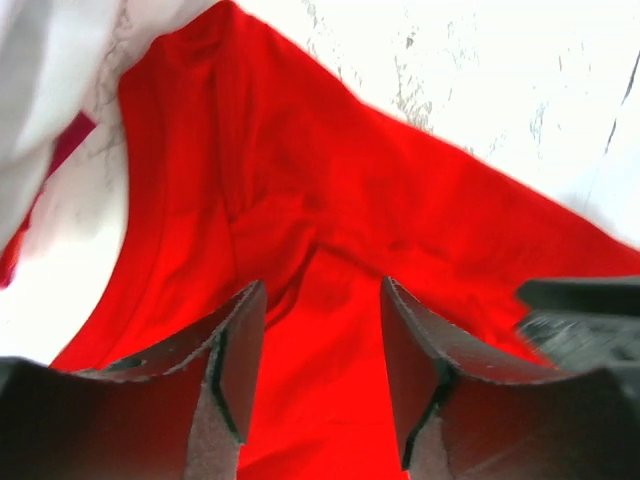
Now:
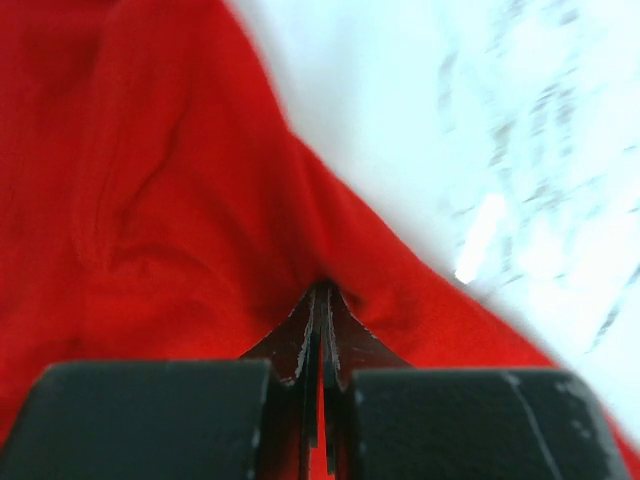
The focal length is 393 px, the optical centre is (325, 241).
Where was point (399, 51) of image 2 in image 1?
out of view
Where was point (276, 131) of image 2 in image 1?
out of view
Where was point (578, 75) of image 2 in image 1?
out of view
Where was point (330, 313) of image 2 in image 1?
on the gripper
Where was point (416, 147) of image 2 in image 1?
out of view
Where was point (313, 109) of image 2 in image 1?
out of view
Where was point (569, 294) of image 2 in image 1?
[593, 109]
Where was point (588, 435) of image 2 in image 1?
on the gripper
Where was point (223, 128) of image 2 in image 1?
out of view
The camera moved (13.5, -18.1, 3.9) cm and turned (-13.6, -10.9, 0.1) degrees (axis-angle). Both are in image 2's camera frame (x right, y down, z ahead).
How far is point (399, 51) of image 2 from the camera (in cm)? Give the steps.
Match in image 1: out of view, so can't triangulate
Estimated depth ~ 12.5 cm
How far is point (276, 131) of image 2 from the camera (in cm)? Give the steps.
Match in image 1: out of view, so can't triangulate
Estimated depth ~ 12.2 cm
